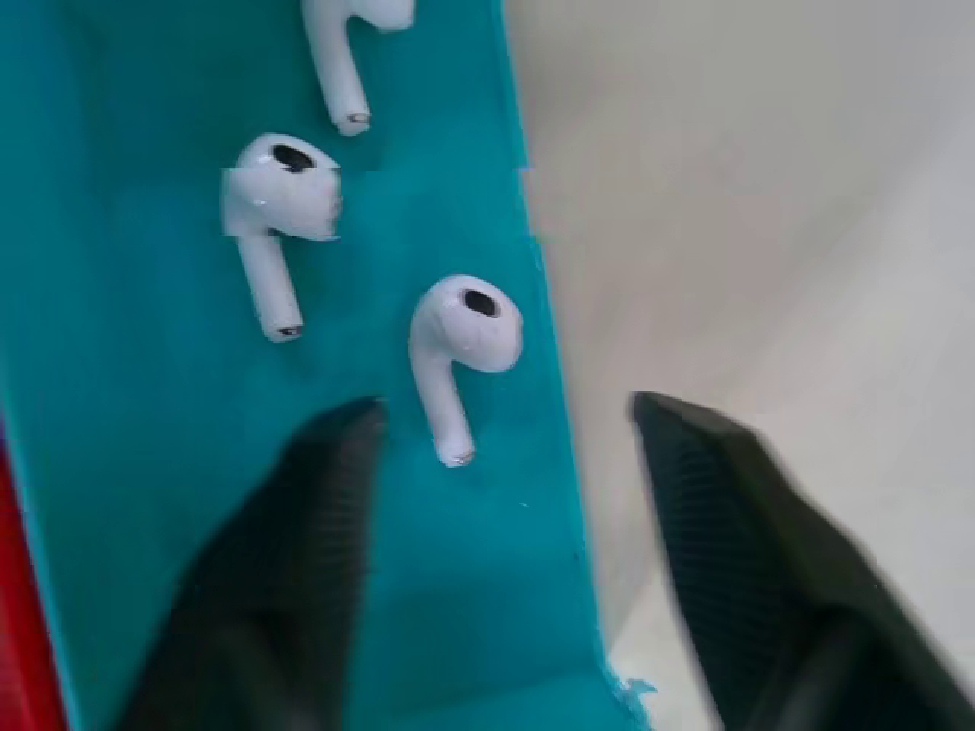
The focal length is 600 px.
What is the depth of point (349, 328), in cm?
13.1
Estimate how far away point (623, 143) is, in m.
0.14
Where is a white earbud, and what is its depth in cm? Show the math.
Position in the image: (282, 189)
Endpoints: (281, 134), (281, 341)
Apparent span = 341 - 134 = 207 px
Actual span ≈ 4.1 cm
Depth = focal length · actual span / apparent span = 600 · 4.1 / 207 = 11.9 cm
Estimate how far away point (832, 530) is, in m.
0.07
